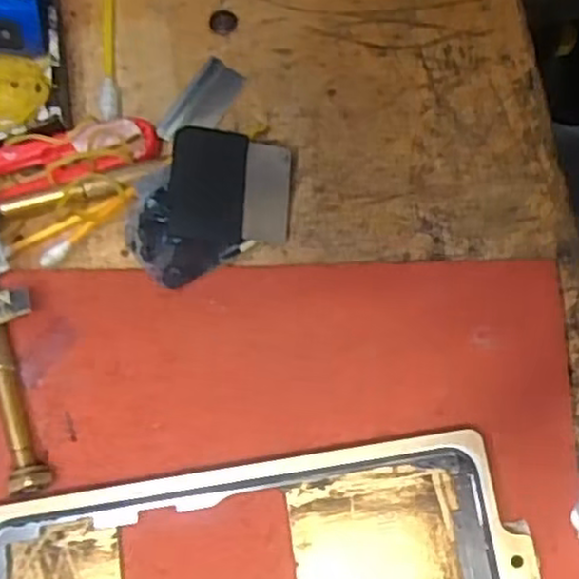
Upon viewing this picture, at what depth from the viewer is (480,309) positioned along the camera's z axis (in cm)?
24.3

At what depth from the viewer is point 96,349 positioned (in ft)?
0.821

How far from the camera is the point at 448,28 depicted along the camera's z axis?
0.941 feet

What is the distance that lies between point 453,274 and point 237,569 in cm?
12.1

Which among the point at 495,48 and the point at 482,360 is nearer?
the point at 482,360

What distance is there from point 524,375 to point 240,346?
3.74 inches

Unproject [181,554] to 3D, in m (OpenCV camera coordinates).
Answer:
(-0.034, 0.084, 0.226)

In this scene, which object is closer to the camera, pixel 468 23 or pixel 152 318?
pixel 152 318

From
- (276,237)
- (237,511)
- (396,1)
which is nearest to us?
(237,511)

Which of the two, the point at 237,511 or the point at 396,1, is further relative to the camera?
the point at 396,1

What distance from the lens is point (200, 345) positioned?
0.811 ft

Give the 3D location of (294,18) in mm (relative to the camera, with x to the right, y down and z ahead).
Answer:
(3, -103, 293)

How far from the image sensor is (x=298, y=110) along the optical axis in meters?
0.281

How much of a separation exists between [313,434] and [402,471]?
0.103ft

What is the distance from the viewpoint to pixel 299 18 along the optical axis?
293 millimetres

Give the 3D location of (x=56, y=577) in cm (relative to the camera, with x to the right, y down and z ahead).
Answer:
(-7.2, 9.0, 22.5)

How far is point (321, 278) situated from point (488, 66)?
10.6cm

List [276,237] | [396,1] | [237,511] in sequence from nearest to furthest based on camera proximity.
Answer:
1. [237,511]
2. [276,237]
3. [396,1]

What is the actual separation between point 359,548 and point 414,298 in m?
0.084

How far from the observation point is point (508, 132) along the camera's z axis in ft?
0.886

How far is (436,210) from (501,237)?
25 mm

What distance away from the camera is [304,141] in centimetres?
27.7

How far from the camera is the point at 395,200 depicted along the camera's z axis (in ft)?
0.873
